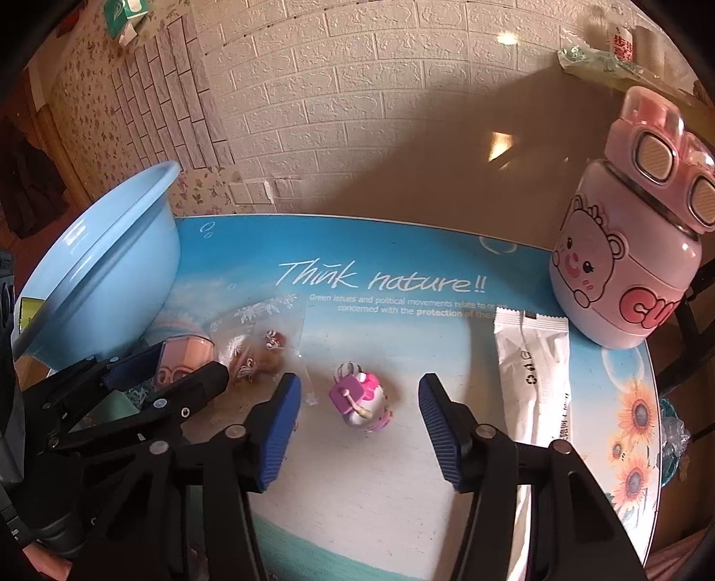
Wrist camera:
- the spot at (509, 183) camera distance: 54.2 centimeters
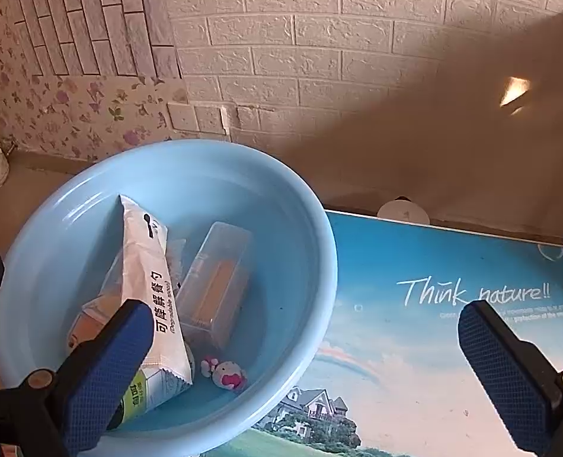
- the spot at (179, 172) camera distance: 31.0 centimeters
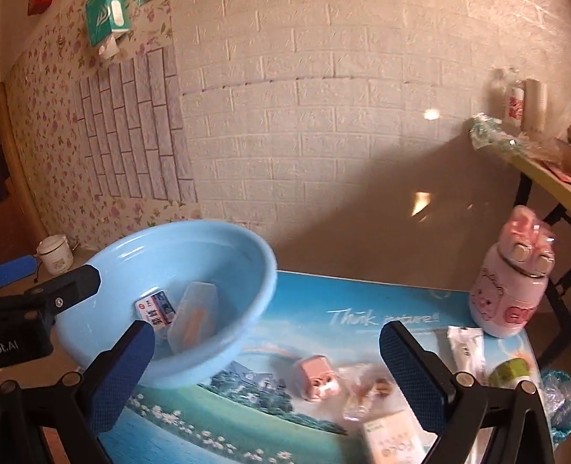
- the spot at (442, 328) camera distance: 28.9 centimeters
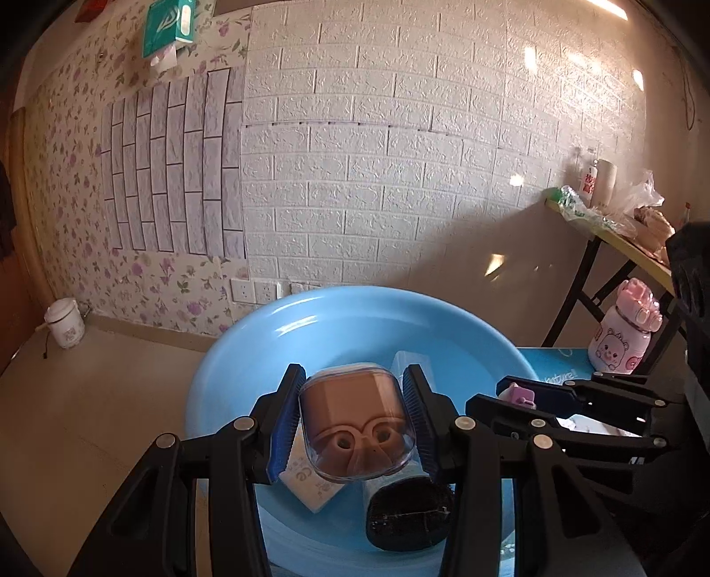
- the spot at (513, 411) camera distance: 10.7 centimeters
